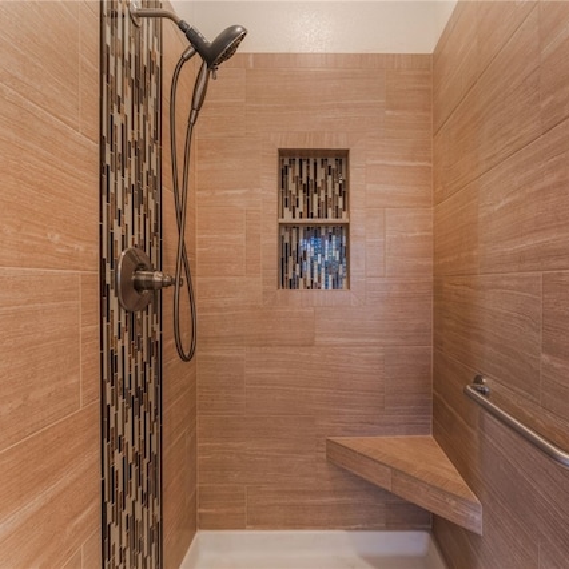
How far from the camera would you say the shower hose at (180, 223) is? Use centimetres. about 139.4 cm
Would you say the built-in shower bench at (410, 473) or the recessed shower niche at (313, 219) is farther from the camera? the recessed shower niche
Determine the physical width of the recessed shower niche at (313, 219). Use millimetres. about 289 mm
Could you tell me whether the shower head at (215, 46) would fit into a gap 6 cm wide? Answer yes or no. no
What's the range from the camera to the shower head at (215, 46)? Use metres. about 1.273 m
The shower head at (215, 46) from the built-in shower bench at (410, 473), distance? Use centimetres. about 145.4 cm
